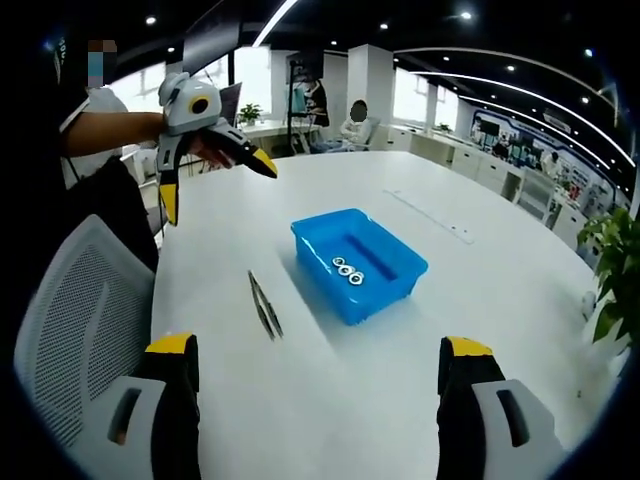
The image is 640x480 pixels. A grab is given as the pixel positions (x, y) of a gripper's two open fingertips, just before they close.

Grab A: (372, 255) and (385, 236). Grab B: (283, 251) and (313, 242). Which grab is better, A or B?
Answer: A

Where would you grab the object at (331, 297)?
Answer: [[303, 284], [336, 271]]

